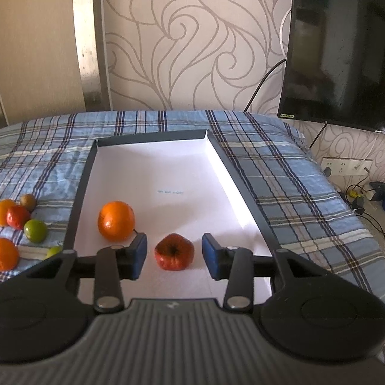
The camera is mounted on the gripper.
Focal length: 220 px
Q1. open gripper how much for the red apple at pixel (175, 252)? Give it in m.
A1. 0.033

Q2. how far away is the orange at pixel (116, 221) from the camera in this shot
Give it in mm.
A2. 197

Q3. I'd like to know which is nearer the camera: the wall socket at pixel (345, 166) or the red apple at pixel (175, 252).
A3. red apple

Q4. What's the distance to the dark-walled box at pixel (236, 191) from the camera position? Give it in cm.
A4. 24.2

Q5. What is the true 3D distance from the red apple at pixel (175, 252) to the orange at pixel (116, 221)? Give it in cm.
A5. 6.2

